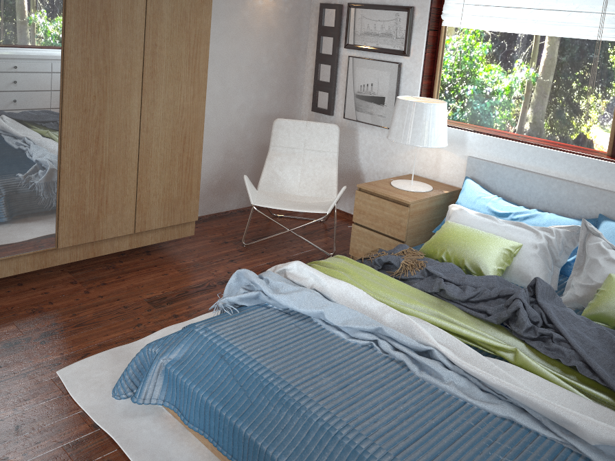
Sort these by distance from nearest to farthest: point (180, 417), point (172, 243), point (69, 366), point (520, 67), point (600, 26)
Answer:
point (180, 417) < point (69, 366) < point (600, 26) < point (520, 67) < point (172, 243)

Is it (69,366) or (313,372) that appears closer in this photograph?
(313,372)

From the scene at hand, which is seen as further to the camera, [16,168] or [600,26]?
[600,26]

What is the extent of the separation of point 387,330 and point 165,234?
1.84 meters

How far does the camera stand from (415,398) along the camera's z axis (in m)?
2.19

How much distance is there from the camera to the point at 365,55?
4464mm

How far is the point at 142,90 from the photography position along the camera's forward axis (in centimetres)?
331

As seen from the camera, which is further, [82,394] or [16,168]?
[16,168]

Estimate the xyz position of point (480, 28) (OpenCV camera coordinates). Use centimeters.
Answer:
(117, -135, 386)

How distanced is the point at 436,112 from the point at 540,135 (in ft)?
2.29

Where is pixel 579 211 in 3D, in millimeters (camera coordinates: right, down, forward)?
(1599, -111, 3530)

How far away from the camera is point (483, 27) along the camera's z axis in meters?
3.84

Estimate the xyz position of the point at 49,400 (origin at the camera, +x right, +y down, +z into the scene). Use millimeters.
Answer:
(-994, 638, 2518)

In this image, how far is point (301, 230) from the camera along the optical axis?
4.55 m

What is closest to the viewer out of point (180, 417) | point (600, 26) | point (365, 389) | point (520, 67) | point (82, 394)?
point (365, 389)

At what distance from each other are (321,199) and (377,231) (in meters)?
0.59

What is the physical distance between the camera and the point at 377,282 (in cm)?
287

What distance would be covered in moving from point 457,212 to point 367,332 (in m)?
1.38

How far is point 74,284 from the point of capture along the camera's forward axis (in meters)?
3.44

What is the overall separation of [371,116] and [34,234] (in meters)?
2.46

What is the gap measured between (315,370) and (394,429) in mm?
381

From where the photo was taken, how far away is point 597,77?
11.3 feet

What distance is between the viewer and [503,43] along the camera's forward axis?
150 inches
